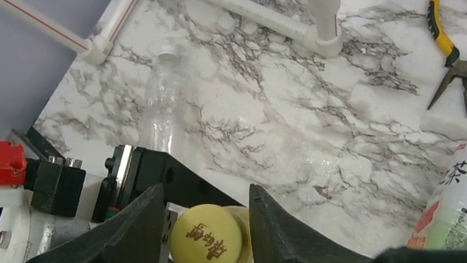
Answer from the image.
Q1. How much farther forward along the gripper's axis is the pliers at column 461, row 70 than the fingertips?
A1. 25.2 cm.

Q2. Does the pliers at column 461, row 70 lie left or right of the jaws?
A2. Right.

Q3. How far does the yellow cap at column 207, row 240 sit from the gripper fingertips?
A3. 2.5 cm.

